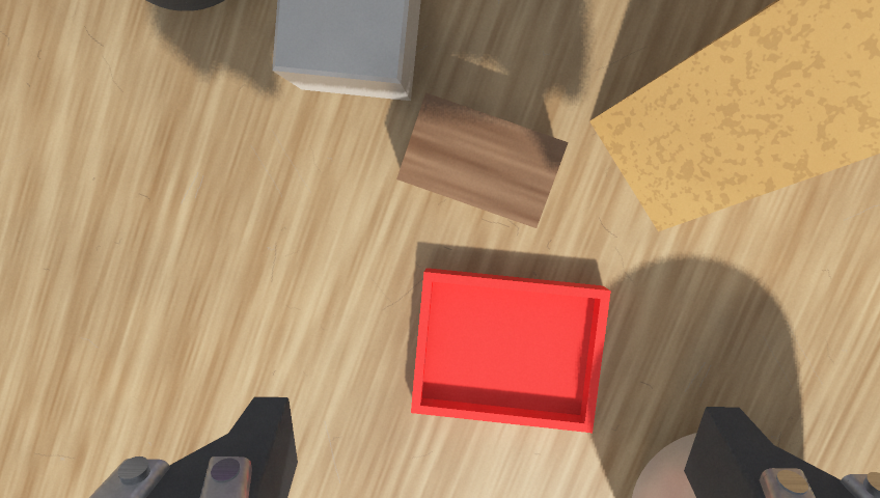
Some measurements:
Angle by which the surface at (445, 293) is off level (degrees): 0
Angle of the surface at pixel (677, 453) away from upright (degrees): 9
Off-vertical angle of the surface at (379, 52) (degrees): 90
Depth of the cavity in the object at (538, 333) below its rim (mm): 8
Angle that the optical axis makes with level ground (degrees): 84
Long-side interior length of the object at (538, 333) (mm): 62
